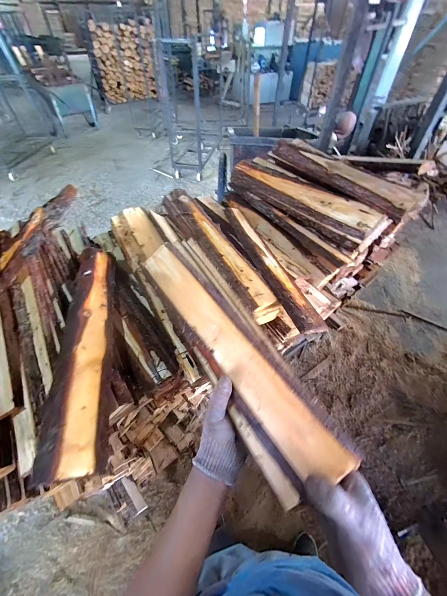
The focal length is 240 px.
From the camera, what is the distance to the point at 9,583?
950 millimetres

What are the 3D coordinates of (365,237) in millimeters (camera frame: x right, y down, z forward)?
(340, -146, 571)

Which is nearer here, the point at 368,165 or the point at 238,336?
the point at 238,336

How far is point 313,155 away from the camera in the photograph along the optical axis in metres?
0.70

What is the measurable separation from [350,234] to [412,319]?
1.71 m

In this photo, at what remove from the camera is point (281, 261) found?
23.90 inches

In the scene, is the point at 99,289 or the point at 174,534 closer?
the point at 174,534

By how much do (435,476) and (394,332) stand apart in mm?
865

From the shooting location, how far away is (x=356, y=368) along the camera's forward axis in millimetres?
1553

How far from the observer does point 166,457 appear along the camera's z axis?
0.87m

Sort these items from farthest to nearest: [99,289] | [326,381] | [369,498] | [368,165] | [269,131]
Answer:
[269,131] → [326,381] → [368,165] → [99,289] → [369,498]

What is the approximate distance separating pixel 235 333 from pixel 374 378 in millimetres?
1528

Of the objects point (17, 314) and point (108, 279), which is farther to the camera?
point (108, 279)

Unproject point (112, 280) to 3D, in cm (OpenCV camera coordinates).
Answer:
(-27.0, -4.2, 57.7)

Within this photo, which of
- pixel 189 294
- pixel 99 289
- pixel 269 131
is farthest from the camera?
pixel 269 131

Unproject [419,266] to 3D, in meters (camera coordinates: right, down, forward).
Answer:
(1.779, -0.282, 2.160)

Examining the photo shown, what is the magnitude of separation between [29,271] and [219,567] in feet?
2.23

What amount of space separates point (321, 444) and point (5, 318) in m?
0.56

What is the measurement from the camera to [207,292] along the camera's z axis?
0.44m

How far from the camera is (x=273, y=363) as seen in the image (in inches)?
14.23

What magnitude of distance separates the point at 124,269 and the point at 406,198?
69.4 centimetres

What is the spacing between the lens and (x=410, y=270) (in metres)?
2.14

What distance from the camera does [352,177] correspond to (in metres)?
0.62
